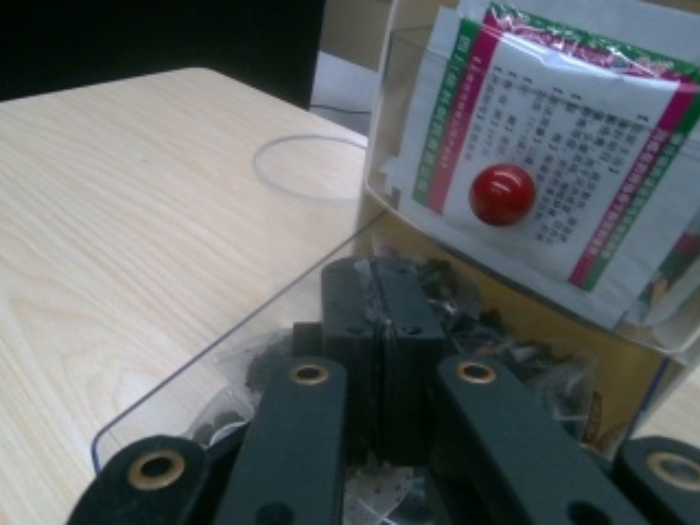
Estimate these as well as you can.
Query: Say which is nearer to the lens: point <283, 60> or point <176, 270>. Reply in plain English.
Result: Comparing point <283, 60> and point <176, 270>, the smaller distance from the camera belongs to point <176, 270>.
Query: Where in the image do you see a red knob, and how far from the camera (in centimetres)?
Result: <504, 193>, 13.3 cm
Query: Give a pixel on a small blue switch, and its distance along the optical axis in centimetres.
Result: I don't see a small blue switch.
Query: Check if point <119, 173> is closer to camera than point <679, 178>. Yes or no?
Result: no
